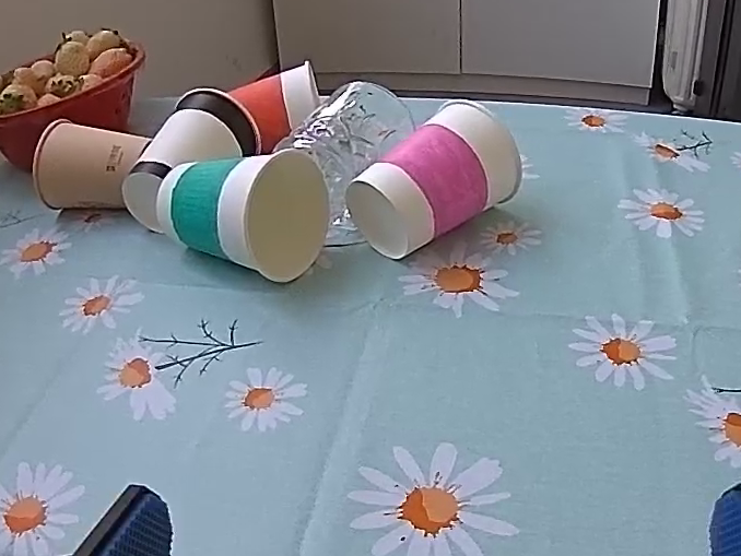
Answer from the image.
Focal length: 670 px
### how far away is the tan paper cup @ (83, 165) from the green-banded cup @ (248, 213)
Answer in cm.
18.4 centimetres

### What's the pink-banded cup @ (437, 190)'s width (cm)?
6.3 centimetres

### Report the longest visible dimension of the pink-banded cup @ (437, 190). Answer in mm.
109 millimetres

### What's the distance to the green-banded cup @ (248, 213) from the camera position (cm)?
34.7 centimetres

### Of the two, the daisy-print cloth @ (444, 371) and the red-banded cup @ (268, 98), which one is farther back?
The red-banded cup

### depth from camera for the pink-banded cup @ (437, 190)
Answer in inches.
15.0 inches

